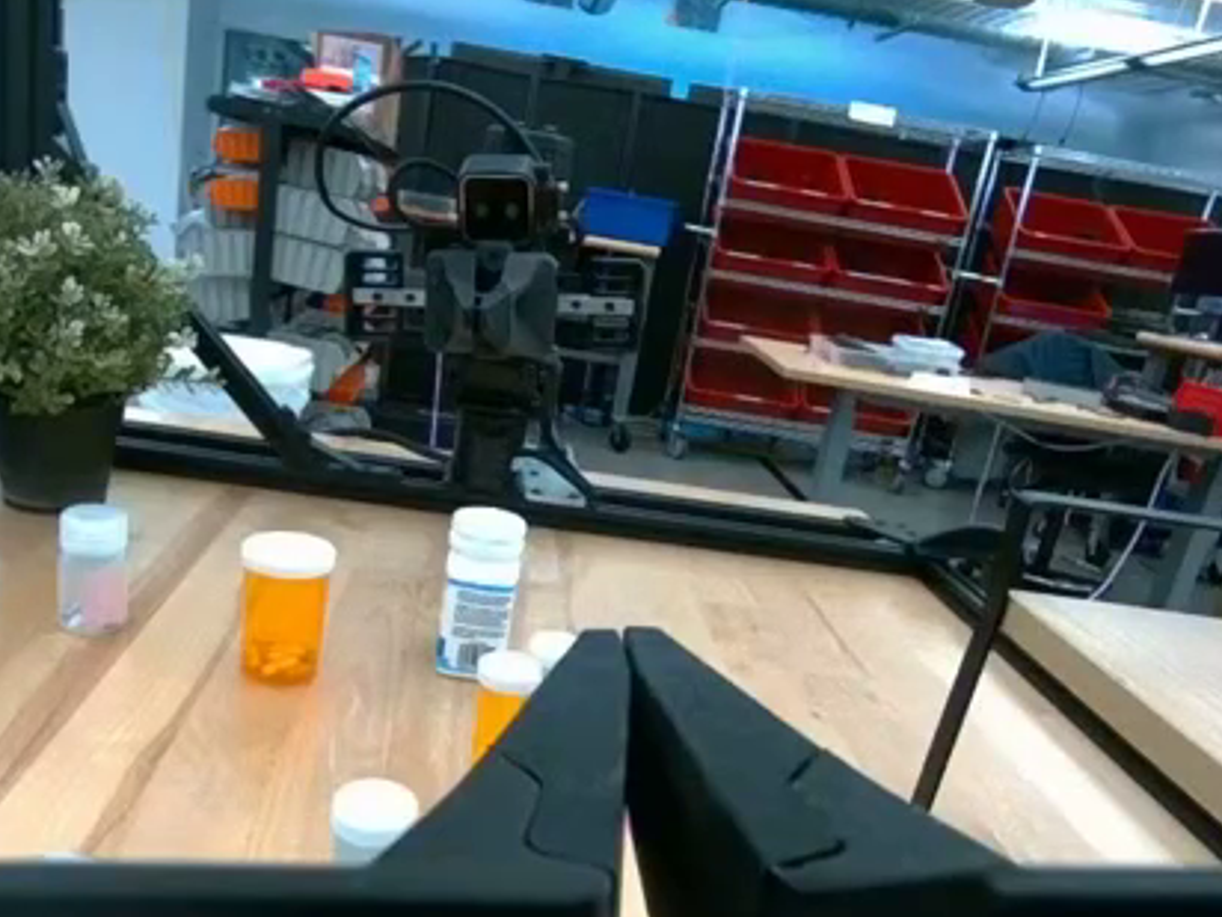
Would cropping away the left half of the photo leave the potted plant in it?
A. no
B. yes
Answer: A.
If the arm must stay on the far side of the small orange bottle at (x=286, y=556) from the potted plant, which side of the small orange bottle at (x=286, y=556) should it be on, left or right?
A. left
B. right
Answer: B.
